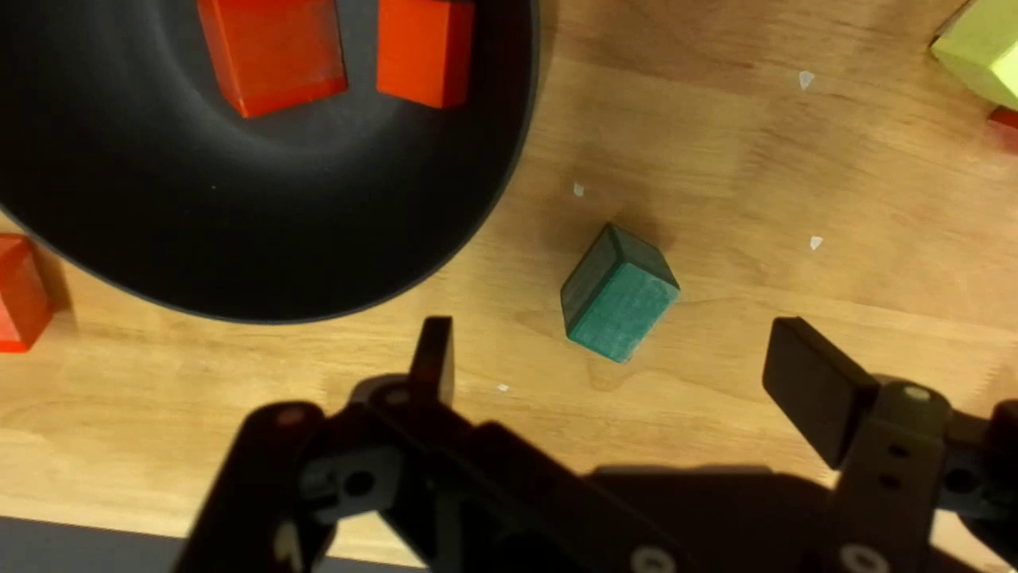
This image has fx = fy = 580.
**Question:** Tell me how wide the teal block is. In centimeters, please.
**Answer:** approximately 4.1 cm

**Question:** How far from the teal block located at (624, 310) is the black bowl located at (223, 251) in centimeters?
**Answer:** approximately 14.8 cm

**Question:** Depth reading at the black bowl in centimeters?
**Answer:** approximately 20.9 cm

**Question:** Need depth of the teal block from the camera. In centimeters, please.
**Answer:** approximately 22.2 cm

